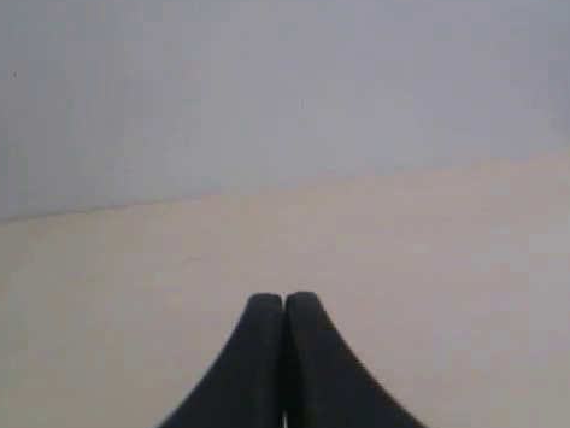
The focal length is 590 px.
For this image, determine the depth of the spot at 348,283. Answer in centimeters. 52.2
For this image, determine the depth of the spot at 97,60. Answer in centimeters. 61.7
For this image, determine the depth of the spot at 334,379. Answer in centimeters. 8.6
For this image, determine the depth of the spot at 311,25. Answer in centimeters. 61.9
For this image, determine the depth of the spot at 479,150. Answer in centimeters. 71.2
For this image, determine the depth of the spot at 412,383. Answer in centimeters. 41.5
